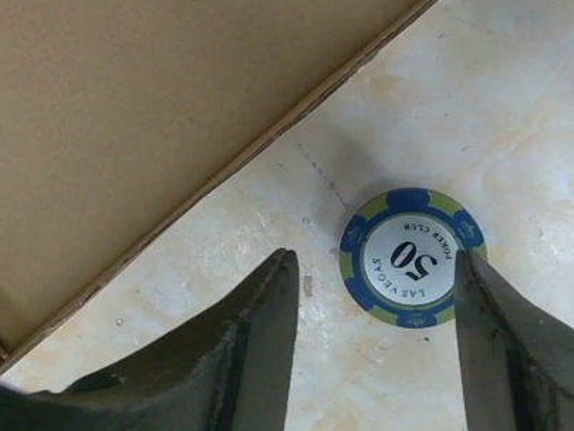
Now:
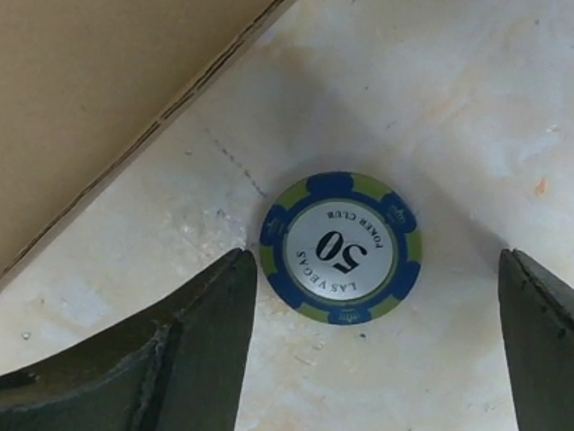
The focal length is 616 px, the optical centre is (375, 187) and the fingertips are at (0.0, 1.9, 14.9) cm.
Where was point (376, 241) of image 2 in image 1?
[446, 252]
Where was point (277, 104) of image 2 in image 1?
[364, 125]
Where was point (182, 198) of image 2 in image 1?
[272, 205]
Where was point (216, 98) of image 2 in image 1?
[311, 117]
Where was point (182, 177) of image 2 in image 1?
[273, 185]
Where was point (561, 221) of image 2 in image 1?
out of view
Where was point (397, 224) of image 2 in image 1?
[466, 238]
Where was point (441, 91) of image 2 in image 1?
[514, 120]
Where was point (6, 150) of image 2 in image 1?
[120, 154]
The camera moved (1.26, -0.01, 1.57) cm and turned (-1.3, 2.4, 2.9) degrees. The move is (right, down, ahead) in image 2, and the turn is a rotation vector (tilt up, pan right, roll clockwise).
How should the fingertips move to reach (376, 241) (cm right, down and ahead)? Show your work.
Same point in image 1: (446, 252)
Lens distortion: small
With the camera's turn undone = (446, 252) rotated by (1.3, -2.4, -2.9) degrees = (423, 235)
Disparity in x = 423 - 376 = 47 px
Pixels from centre = 423 - 375 = 48 px
Depth = (focal length · move right - pixels from centre · move ahead) / disparity = (616 · 1.26 - 48 · 1.57) / 47 = (776.16 - 75.36) / 47 = 700.8 / 47 = 14.9 cm
Right of the camera = (x - centre x) · depth / focal length = (376 - 375) · 14.9 / 616 = 0.0 cm
Down from the camera = (y - centre y) · depth / focal length = (241 - 187) · 14.9 / 616 = 1.3 cm
From the fingertips = (right, down, depth) - fingertips = (0.0, 1.3, 14.9) - (0.0, 1.9, 14.9) = (0.0, -0.6, 0.0) cm
Between the fingers? yes
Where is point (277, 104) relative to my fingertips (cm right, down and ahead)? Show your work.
Same point in image 1: (364, 125)
Lens distortion: small
With the camera's turn undone = (364, 125) rotated by (1.3, -2.4, -2.9) degrees = (335, 112)
Disparity in x = 335 - 277 = 58 px
Pixels from centre = 335 - 375 = -40 px
Depth = (focal length · move right - pixels from centre · move ahead) / disparity = (616 · 1.26 - (-40) · 1.57) / 58 = (776.16 - (-62.8)) / 58 = 838.96 / 58 = 14.5 cm
Right of the camera = (x - centre x) · depth / focal length = (277 - 375) · 14.5 / 616 = -2.3 cm
Down from the camera = (y - centre y) · depth / focal length = (104 - 187) · 14.5 / 616 = -2.0 cm
From the fingertips = (right, down, depth) - fingertips = (-2.3, -2.0, 14.5) - (0.0, 1.9, 14.9) = (-2.3, -3.9, -0.4) cm
Between the fingers? no
